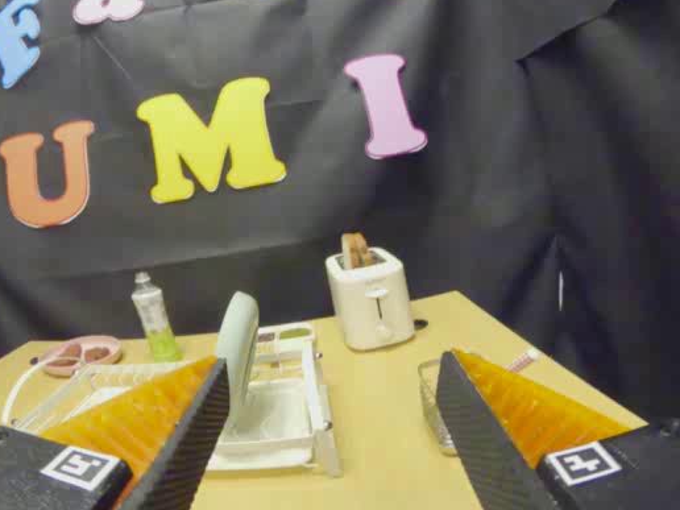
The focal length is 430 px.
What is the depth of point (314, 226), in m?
1.04
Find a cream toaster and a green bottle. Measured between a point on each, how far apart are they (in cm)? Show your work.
Cream toaster: pixel (370, 298), depth ≈ 69.0 cm
Green bottle: pixel (156, 316), depth ≈ 73.7 cm
Gap in the image plane ≈ 41.1 cm
Depth gap = 73.7 - 69.0 = 4.7 cm
Total distance = √(gap in the image plane² + depth gap²) = √(41.1² + 4.7²) = 41.4 cm
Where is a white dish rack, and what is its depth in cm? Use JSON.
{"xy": [283, 415], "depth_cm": 50.1}
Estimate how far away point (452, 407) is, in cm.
12.3
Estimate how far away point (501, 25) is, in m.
1.08
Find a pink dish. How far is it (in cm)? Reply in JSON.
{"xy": [81, 355], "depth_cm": 77.5}
